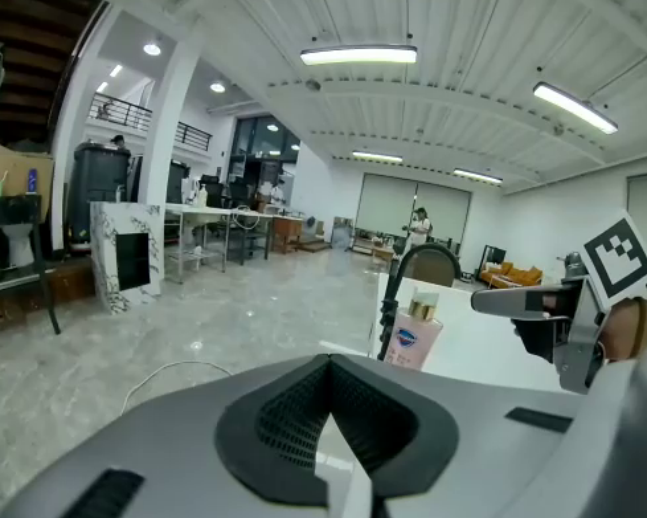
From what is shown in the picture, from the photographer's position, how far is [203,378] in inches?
33.78

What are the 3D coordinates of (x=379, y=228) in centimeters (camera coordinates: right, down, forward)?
(144.1, -79.5, 505.9)

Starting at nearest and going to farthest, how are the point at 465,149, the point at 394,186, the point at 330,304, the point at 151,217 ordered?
the point at 151,217, the point at 330,304, the point at 465,149, the point at 394,186

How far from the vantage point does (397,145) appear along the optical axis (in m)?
4.054

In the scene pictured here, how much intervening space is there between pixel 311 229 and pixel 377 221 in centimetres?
177.6

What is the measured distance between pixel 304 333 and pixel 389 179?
459.6cm

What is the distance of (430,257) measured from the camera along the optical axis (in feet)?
6.684

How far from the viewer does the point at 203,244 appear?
2.506 metres

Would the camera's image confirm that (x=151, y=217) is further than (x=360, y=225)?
No

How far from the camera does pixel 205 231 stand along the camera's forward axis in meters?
2.504

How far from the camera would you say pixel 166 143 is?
1.519m

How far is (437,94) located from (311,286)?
304.2cm

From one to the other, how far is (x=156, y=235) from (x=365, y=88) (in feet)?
9.908

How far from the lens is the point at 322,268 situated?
351.9cm

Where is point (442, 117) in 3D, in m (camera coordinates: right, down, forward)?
(1.922, -2.325, 2.572)

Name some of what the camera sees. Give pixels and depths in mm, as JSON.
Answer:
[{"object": "blue oval label", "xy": [404, 342], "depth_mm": 266}]

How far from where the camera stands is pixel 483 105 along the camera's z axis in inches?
70.72

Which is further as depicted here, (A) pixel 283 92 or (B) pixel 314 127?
(B) pixel 314 127
